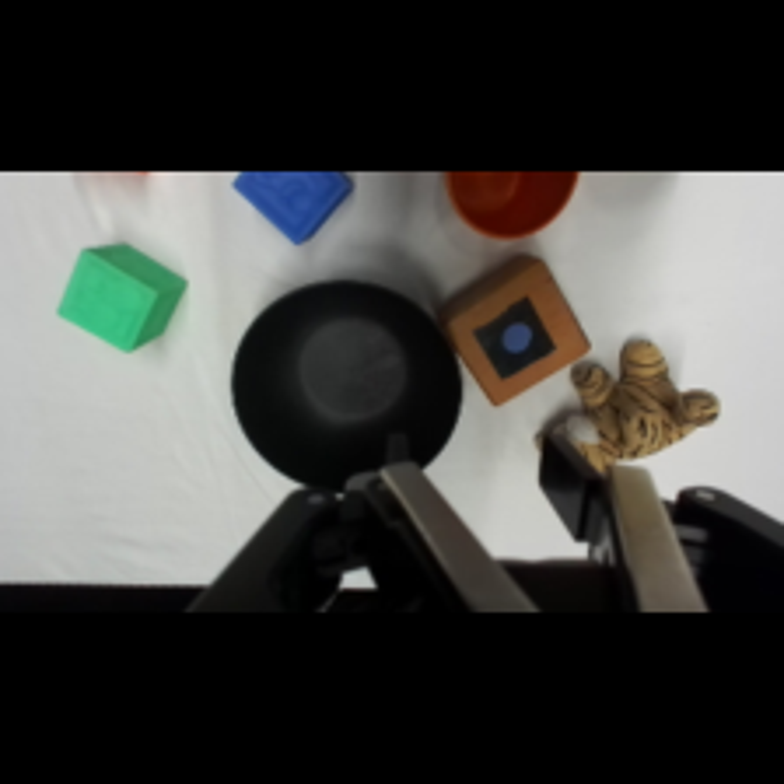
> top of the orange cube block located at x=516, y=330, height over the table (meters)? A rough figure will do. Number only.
0.04
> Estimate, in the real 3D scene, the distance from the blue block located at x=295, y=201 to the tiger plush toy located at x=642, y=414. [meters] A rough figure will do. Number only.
0.31
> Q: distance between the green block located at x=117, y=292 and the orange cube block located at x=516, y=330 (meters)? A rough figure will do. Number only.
0.29
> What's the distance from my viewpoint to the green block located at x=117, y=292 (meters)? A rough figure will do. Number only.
0.30
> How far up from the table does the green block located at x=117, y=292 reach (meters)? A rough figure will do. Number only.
0.05
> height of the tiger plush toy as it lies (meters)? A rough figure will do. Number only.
0.08
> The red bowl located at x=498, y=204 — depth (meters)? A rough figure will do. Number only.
0.32
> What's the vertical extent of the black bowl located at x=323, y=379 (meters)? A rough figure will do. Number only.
0.05
